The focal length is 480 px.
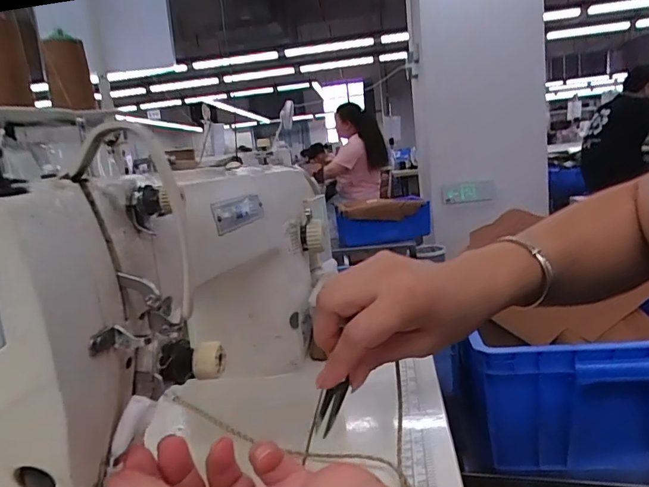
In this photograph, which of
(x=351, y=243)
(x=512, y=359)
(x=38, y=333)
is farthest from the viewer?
(x=351, y=243)

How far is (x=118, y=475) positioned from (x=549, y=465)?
65.4 centimetres

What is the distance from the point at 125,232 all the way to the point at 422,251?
255.4 centimetres

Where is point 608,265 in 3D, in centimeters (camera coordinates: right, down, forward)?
(23.4, 1.8, 39.2)

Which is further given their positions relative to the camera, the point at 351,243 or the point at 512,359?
the point at 351,243

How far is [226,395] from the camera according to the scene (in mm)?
485

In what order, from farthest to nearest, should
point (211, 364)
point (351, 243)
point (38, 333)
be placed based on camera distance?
point (351, 243)
point (211, 364)
point (38, 333)

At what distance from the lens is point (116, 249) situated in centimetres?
22.4

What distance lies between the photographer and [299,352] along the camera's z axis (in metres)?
0.509

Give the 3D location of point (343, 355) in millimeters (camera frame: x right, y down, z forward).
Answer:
(12, 71, 300)

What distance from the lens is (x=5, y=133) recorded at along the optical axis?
527mm

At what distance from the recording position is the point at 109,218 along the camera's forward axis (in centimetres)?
22.8

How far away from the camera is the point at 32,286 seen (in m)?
0.178

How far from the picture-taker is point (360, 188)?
2781 millimetres

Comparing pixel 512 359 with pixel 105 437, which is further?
pixel 512 359

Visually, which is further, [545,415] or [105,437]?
[545,415]

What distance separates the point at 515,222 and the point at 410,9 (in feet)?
6.348

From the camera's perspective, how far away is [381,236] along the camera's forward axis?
2.360 m

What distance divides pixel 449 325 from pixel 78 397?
22.4 centimetres

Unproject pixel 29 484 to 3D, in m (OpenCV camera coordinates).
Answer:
(-0.126, 0.103, 0.203)

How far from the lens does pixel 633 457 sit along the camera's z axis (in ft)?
2.155

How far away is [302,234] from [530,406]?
1.350 ft

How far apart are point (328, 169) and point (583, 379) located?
7.022ft
